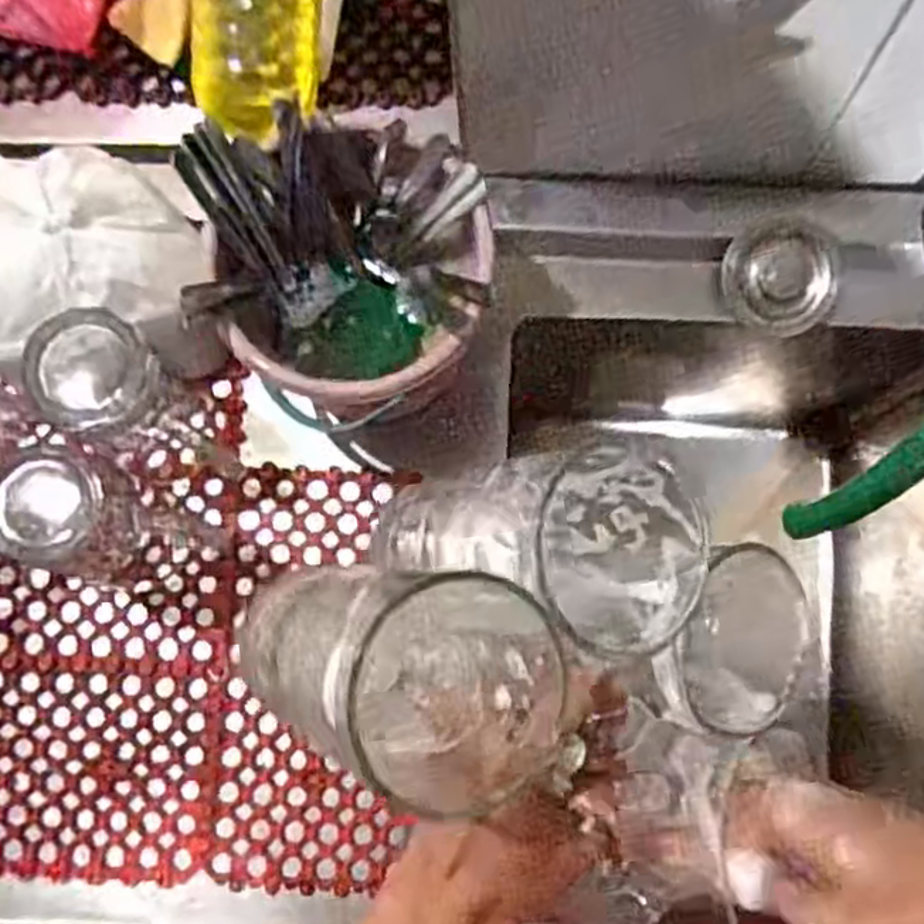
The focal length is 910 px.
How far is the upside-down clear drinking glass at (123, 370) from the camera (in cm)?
60.0
